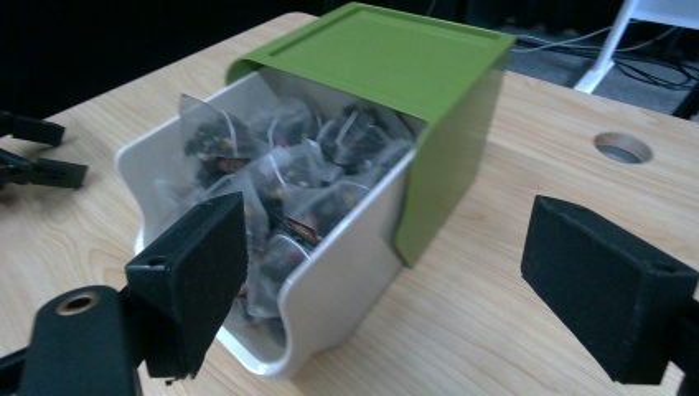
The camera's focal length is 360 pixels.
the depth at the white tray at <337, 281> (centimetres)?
17.0 cm.
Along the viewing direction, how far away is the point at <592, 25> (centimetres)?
173.2 cm.
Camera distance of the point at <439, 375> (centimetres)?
21.4 cm.
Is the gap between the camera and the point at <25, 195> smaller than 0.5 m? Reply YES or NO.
YES.
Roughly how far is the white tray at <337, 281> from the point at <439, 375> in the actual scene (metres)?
0.100 m.
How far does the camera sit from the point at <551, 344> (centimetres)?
22.3 cm.
